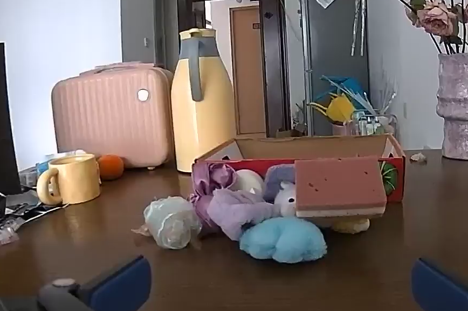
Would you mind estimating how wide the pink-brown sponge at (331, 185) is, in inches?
4
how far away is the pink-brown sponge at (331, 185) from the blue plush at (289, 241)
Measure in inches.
3
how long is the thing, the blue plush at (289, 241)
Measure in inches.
4
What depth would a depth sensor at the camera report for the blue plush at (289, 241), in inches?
16
